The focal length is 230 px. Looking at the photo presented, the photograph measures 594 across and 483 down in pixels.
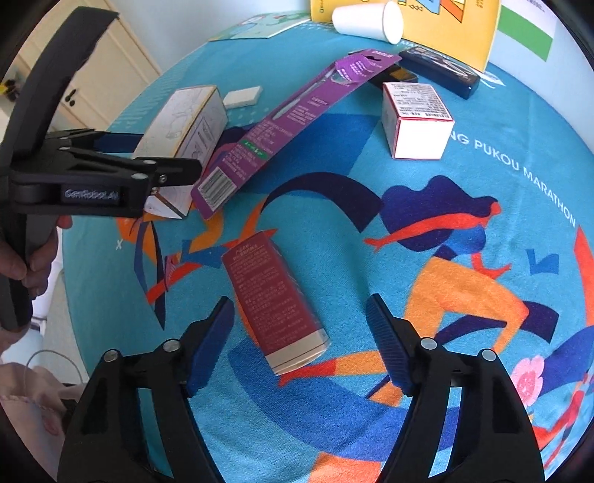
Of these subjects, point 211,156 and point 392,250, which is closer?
point 392,250

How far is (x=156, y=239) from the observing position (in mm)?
173

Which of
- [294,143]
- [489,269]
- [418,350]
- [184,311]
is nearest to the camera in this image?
[418,350]

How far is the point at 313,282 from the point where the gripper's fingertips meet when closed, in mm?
15

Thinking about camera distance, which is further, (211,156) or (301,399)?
(211,156)

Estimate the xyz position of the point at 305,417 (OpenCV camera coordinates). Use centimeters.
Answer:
(0.3, 10.3, 10.6)

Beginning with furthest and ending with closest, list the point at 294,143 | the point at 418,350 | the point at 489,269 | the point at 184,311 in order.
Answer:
the point at 294,143, the point at 184,311, the point at 489,269, the point at 418,350

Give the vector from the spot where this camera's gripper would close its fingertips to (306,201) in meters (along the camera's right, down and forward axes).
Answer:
(0.003, -0.064, 0.022)

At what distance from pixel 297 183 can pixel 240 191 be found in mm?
44

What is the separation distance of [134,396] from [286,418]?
0.09 m

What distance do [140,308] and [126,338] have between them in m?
0.04

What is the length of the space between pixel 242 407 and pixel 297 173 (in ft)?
0.54

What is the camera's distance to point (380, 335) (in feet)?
0.30

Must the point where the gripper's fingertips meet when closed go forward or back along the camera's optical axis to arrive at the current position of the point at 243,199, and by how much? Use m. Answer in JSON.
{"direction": "forward", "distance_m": 0.034}

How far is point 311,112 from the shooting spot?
0.498 feet

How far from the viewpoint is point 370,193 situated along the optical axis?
144 millimetres

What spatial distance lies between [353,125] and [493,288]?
16.1 cm

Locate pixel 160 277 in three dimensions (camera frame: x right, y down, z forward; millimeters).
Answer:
(-113, 28, 159)

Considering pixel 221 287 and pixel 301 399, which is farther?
pixel 221 287

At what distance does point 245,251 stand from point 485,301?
148 millimetres

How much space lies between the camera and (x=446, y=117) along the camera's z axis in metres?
0.10

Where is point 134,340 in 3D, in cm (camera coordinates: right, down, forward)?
(-14.5, 8.6, 14.6)

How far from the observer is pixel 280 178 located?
0.533ft

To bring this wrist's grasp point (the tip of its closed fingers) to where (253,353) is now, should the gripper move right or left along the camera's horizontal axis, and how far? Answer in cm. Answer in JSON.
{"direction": "left", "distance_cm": 3.0}

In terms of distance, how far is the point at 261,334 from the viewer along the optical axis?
100 millimetres

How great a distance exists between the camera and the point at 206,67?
284 mm

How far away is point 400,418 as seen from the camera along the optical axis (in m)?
0.09
